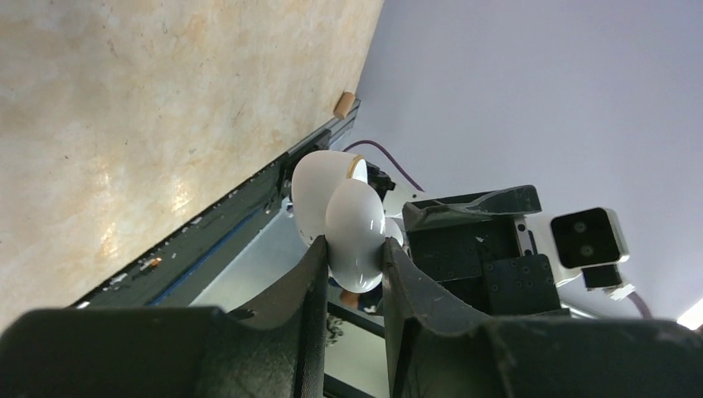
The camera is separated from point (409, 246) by 25.9 centimeters.
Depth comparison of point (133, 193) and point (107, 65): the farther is point (133, 193).
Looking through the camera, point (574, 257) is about 27.2 centimeters away.
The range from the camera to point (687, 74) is 65.3 centimeters.
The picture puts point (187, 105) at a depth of 27.2 centimeters.
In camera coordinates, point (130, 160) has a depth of 23.9 centimeters.
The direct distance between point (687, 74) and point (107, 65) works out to 88.9 centimeters.
